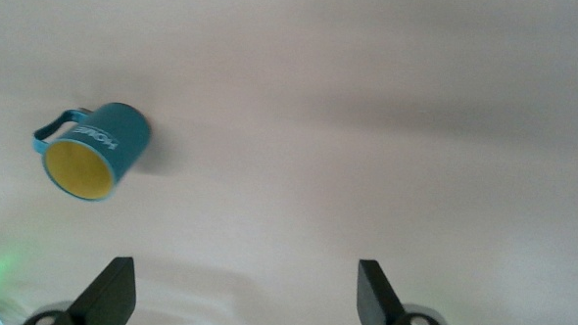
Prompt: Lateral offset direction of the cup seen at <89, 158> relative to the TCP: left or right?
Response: I'd say left.

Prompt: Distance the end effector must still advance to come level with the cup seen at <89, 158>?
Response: 244 millimeters or so.

